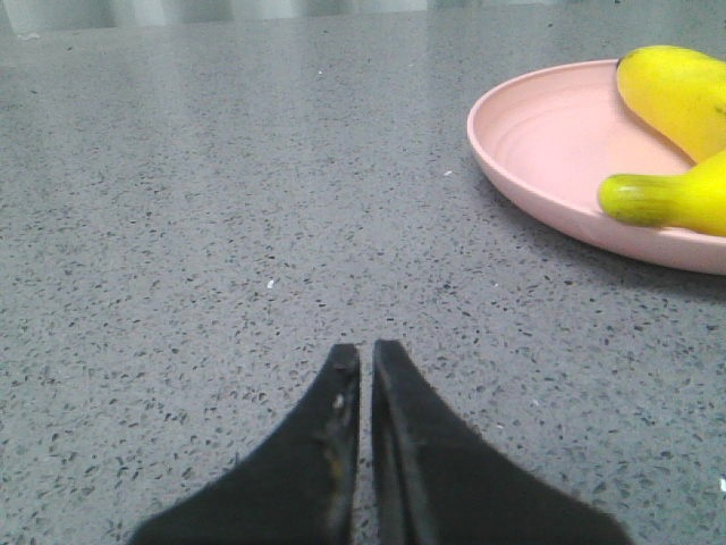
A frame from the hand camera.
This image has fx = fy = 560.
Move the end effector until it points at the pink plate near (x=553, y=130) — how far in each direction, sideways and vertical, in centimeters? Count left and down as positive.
[-10.8, -2.5]
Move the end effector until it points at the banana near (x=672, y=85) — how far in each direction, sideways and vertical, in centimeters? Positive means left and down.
[-15.1, -5.1]
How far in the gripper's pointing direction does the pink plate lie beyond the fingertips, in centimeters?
21.6
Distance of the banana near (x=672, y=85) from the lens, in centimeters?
27.1
